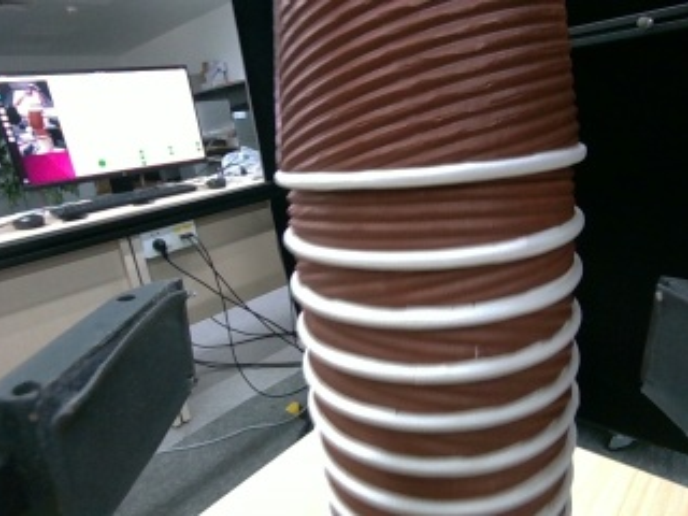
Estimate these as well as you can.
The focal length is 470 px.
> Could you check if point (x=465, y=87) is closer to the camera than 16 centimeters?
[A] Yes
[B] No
A
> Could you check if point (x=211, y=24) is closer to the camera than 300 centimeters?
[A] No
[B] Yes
A
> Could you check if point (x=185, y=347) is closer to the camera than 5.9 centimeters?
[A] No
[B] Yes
A
